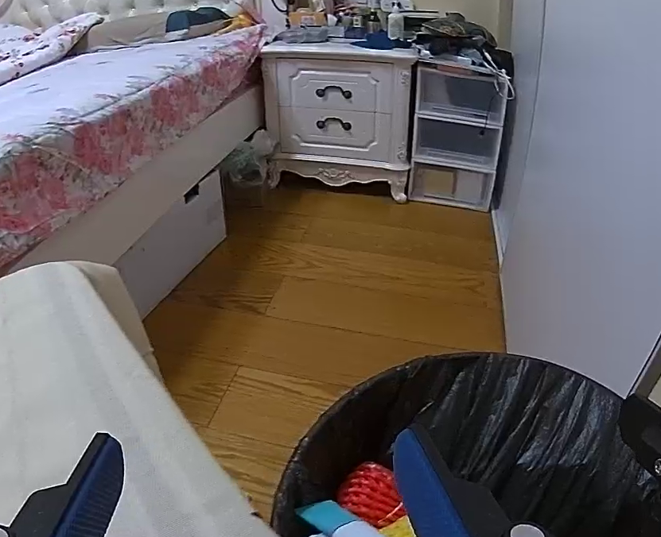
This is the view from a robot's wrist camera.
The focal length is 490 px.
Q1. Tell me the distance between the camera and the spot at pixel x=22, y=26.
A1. 76.8 inches

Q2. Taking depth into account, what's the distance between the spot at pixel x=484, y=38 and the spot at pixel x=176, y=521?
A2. 71.3 inches

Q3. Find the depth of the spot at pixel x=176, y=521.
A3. 6.0 inches

